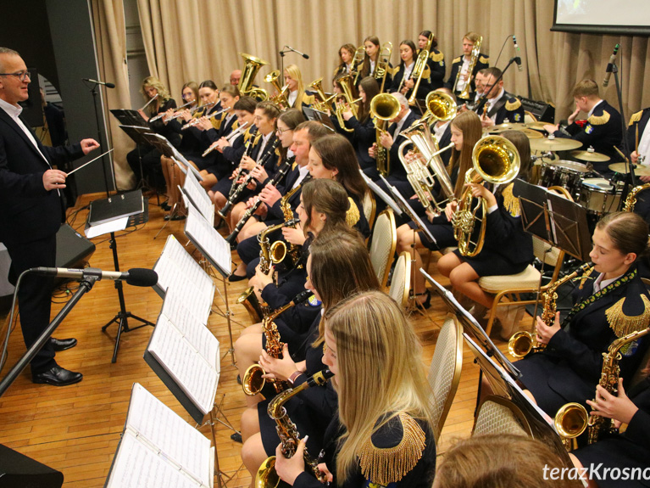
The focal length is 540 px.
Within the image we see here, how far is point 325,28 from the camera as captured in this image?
9016 mm

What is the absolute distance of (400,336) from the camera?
5.29 feet

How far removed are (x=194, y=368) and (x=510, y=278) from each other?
2145 millimetres

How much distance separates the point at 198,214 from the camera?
10.4 feet

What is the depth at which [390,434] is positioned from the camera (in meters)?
1.51

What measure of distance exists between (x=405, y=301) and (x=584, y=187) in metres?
2.56

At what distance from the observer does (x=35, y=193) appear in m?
3.14

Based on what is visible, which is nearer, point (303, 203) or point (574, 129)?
point (303, 203)

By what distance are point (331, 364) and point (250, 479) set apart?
1272 millimetres

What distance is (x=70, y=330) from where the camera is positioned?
13.3 ft

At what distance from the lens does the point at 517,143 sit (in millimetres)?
3526

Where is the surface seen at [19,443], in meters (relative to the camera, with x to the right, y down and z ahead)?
(-1.68, 1.09, 2.95)

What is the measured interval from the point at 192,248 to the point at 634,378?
411 centimetres

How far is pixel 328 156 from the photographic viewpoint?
138 inches

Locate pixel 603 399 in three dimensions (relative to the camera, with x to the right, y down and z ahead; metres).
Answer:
(1.04, 0.58, 2.03)

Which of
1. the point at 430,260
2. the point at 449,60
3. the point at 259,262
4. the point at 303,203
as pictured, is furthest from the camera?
the point at 449,60

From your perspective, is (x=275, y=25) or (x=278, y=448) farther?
(x=275, y=25)

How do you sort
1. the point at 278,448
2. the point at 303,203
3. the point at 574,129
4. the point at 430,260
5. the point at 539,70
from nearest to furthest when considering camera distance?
the point at 278,448, the point at 303,203, the point at 430,260, the point at 574,129, the point at 539,70

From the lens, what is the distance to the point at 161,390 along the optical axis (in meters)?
3.27

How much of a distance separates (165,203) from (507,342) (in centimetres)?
464

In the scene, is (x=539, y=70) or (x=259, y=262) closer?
(x=259, y=262)

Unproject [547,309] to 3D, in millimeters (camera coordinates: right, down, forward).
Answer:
(1080, 316, 2637)

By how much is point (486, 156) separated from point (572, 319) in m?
1.41
